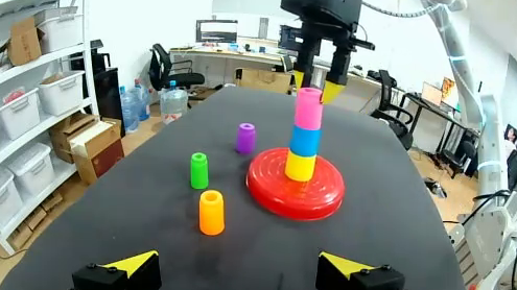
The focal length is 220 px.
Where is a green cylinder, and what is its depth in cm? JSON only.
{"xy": [198, 159], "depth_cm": 33.2}
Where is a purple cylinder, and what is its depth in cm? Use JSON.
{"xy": [245, 145], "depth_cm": 45.2}
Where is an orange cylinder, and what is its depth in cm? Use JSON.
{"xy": [211, 206], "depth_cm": 25.5}
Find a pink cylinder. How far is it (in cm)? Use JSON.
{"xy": [308, 101], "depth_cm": 28.1}
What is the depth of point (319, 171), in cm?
37.6
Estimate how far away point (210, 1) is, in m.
2.741
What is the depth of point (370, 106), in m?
2.398
